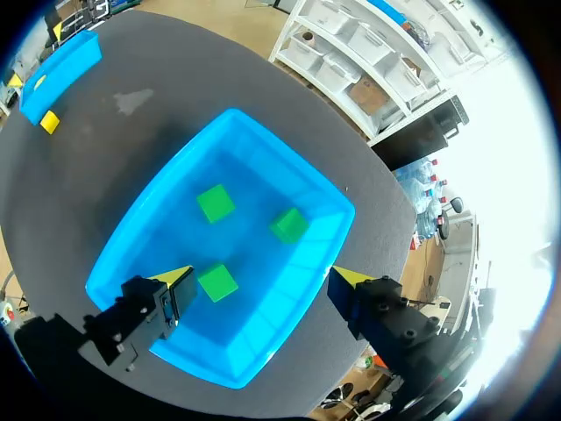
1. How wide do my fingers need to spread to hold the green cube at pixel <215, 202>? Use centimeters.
Looks like 2.9 cm.
